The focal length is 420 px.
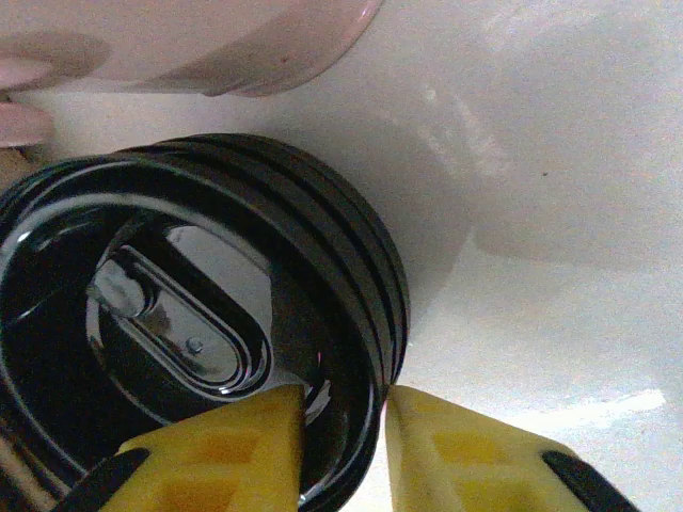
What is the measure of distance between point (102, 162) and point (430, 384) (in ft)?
0.333

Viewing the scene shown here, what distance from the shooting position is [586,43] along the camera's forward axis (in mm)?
82

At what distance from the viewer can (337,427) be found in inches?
3.33

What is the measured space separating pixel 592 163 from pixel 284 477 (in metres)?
0.086

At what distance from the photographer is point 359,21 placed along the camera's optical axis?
3.67 inches

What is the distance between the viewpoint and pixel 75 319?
0.375ft

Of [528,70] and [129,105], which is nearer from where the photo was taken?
[528,70]

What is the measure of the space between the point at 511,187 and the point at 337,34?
2.06 inches

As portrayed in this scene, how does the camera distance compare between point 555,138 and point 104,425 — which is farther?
point 104,425

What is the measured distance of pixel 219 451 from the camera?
0.234 feet

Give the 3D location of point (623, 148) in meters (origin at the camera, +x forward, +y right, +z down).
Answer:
(0.085, 0.058, -0.022)

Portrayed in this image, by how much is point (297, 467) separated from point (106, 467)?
1.34 inches

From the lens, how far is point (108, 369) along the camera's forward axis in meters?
0.121

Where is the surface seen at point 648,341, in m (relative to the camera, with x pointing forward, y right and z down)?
(0.095, 0.071, 0.020)

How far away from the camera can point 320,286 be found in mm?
72

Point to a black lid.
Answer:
(215,321)

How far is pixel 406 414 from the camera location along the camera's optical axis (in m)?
0.076
